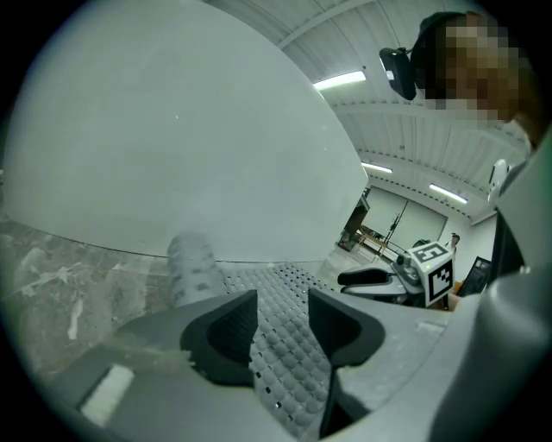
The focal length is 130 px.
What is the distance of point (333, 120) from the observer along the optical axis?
1.120 ft

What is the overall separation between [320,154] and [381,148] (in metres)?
4.22

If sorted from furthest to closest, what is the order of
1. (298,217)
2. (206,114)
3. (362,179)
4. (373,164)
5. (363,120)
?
(373,164) > (363,120) > (362,179) > (298,217) > (206,114)

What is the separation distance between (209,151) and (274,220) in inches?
10.23

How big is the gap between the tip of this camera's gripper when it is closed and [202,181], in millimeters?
247

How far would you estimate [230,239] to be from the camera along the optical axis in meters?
0.34

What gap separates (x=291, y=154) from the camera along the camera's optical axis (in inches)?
12.79

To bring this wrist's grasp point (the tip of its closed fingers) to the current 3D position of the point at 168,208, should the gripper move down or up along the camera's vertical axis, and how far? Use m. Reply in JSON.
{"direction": "up", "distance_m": 0.084}

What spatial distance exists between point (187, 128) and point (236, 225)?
0.24 meters

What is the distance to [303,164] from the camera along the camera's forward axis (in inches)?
14.28

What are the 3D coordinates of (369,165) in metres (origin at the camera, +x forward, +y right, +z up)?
(3.501, 2.952, 1.881)

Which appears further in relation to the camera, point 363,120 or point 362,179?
point 363,120

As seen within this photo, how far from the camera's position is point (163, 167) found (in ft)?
0.59

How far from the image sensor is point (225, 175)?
258 mm

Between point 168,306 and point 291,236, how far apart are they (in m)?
0.42

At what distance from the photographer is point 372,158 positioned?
3402 millimetres

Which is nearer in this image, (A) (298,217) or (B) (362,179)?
(A) (298,217)

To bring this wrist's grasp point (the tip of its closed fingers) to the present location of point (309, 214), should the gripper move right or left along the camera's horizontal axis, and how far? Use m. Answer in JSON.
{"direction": "right", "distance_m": 0.112}

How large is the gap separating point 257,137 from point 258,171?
0.08 metres

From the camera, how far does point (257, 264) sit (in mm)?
449

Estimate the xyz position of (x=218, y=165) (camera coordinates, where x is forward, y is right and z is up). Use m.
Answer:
(0.240, -0.122, 0.119)

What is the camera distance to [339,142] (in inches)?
15.97

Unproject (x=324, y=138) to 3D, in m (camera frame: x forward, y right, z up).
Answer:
(0.359, 0.148, 0.271)

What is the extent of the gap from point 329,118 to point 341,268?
33.91 inches

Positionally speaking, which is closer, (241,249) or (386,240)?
(241,249)

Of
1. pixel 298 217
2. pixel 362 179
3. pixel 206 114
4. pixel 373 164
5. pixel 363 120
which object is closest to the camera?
pixel 206 114

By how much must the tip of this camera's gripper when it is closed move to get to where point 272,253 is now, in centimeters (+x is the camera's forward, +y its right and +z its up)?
(36.5, -3.0, -5.8)
